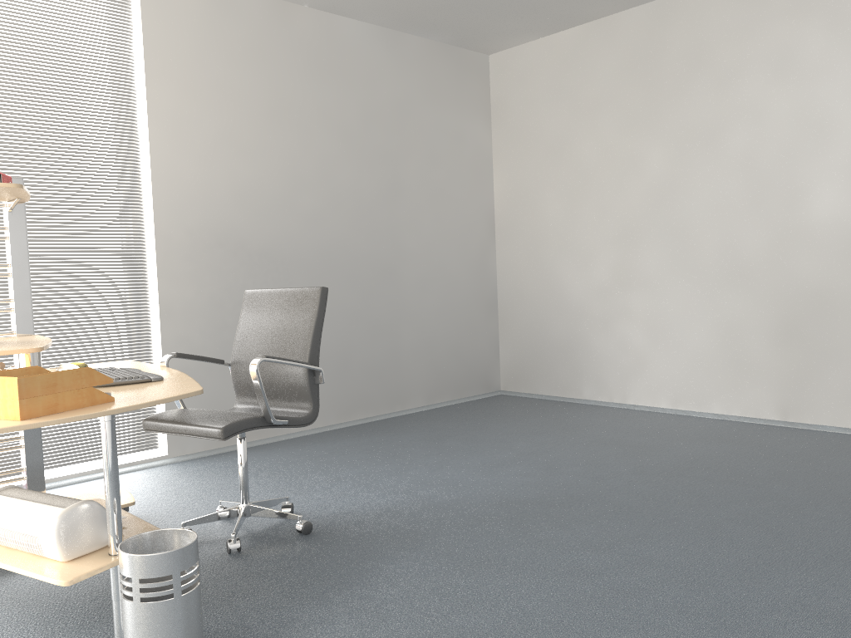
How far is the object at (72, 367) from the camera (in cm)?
321.0
